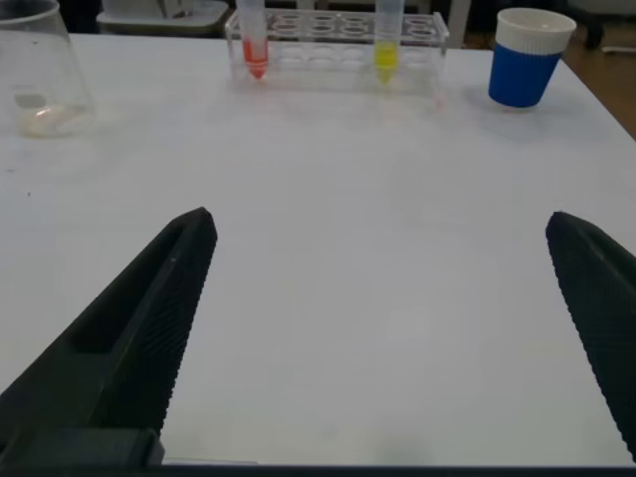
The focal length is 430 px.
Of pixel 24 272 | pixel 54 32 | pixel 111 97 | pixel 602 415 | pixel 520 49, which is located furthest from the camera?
pixel 111 97

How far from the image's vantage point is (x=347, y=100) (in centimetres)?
49.9

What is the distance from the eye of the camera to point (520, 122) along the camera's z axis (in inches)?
17.97

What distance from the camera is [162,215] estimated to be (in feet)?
1.158

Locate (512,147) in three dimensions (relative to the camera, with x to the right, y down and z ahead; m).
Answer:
(0.196, -0.092, 0.421)

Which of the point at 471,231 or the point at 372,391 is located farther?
the point at 471,231

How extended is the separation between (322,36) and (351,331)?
0.381m

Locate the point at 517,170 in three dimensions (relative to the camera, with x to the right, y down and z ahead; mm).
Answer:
(188, -64, 392)

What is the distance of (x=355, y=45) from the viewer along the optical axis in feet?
1.771

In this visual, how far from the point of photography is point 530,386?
0.779 feet

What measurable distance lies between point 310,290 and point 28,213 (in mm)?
240

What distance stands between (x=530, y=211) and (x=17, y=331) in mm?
378

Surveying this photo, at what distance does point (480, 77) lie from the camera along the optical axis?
54.4 centimetres

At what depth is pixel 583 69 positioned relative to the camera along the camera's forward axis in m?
2.371

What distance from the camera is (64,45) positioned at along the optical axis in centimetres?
39.7

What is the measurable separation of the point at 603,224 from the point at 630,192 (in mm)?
62

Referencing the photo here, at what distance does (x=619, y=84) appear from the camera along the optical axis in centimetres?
223.5

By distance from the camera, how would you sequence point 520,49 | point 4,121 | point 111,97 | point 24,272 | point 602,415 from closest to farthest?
point 602,415, point 24,272, point 520,49, point 4,121, point 111,97

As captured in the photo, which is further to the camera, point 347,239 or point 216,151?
point 216,151

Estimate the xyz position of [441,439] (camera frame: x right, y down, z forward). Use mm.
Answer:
(65, 105, 219)

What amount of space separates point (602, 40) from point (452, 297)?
10.963ft

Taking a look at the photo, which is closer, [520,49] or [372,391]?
[372,391]

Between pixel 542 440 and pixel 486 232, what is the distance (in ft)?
0.526
